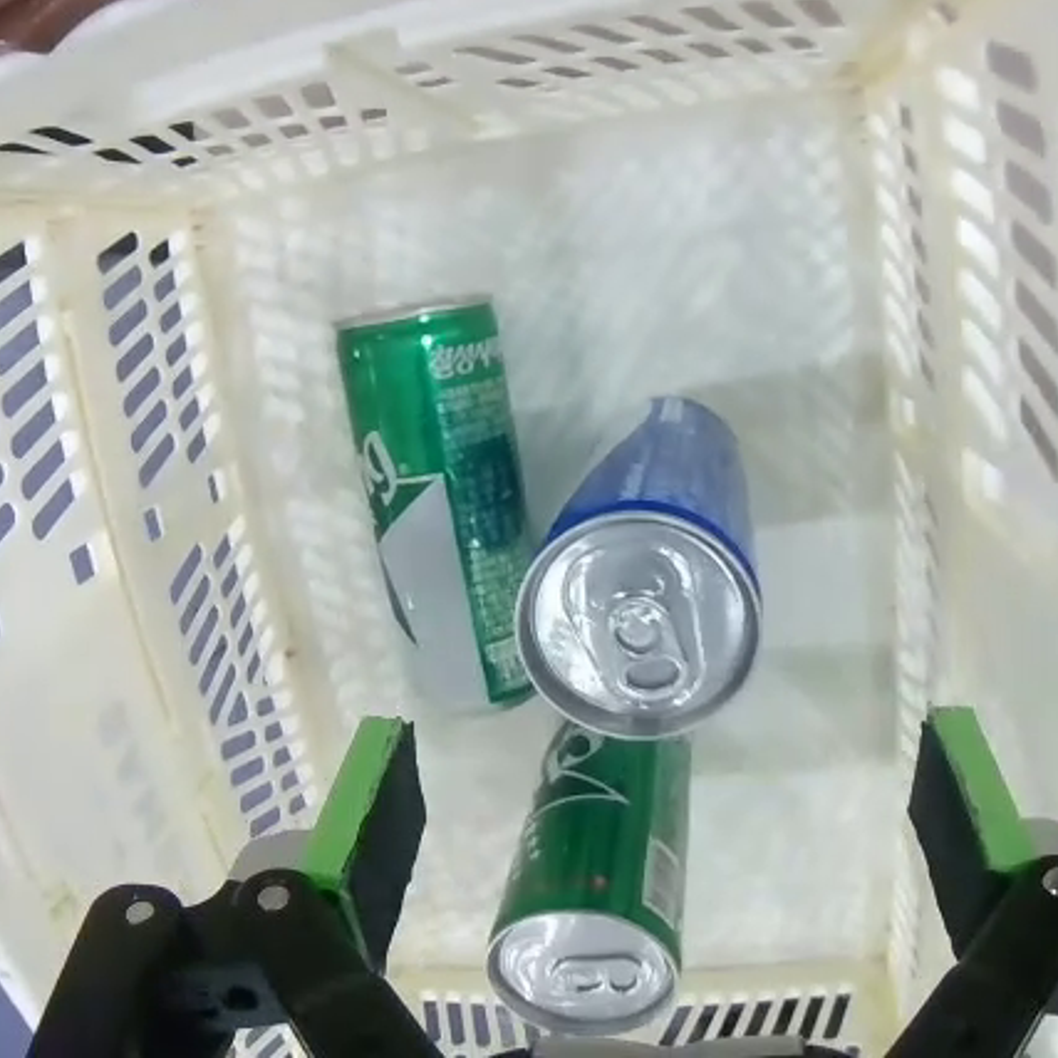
| the green can seen at (419,365) actual length (centimetres) | 13 |
| point-to-point distance the green can seen at (419,365)–the basket seen at (833,154) (centimetres) | 15 |
| the green can seen at (419,365) width (centimetres) | 5 |
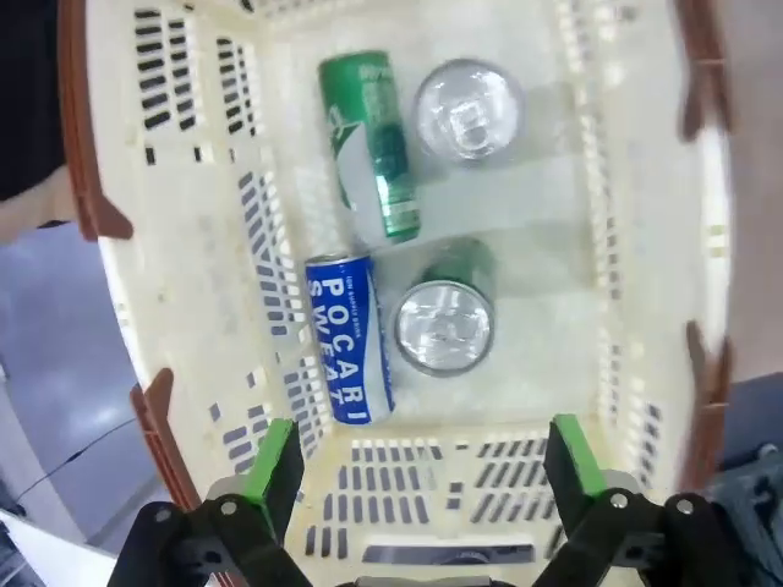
| the blue can width (centimetres) | 5 |
